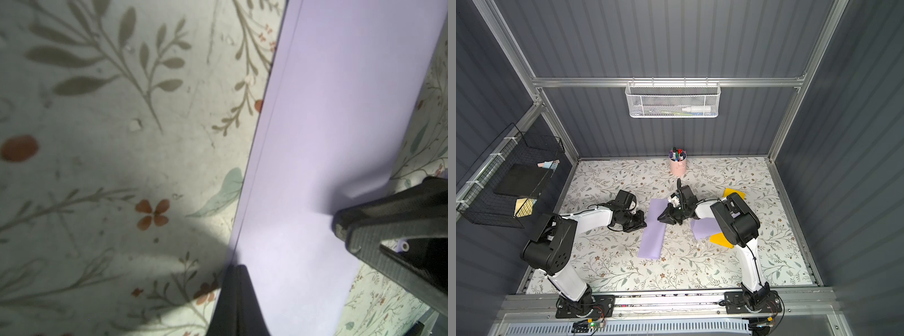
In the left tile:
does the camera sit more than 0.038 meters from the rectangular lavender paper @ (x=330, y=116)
Yes.
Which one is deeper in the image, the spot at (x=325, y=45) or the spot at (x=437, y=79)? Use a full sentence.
Of the spot at (x=437, y=79) and the spot at (x=325, y=45), the camera is farther from the spot at (x=437, y=79).
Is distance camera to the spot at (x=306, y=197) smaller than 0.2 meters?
Yes.
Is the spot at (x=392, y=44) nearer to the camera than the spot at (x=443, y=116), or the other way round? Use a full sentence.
Weighing the spot at (x=443, y=116) against the spot at (x=392, y=44) for camera distance, the nearer is the spot at (x=392, y=44).
